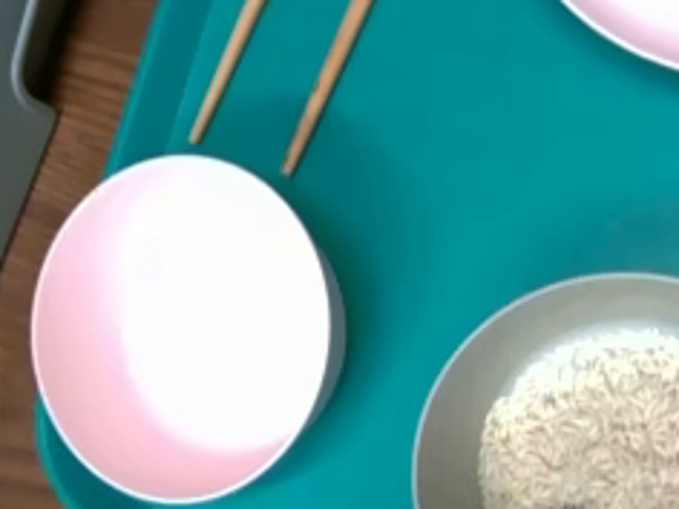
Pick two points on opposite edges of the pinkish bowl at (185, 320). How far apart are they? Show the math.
Physical size ≈ 11.4 cm
Edges: (69, 217), (291, 439)
Size in pixels = sqrt((291 - 69)^2 + (439 - 217)^2) = 314 px
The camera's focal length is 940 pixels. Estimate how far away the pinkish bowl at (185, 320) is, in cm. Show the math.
Depth = focal length * physical size / size in pixels = 940 * 11.4 / 314 = 34.1 cm
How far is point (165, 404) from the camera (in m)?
0.363
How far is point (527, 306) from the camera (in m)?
0.278
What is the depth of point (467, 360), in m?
0.285
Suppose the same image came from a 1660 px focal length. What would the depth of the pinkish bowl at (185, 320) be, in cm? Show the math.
Depth = focal length * physical size / size in pixels = 1660 * 11.4 / 314 = 60.3 cm
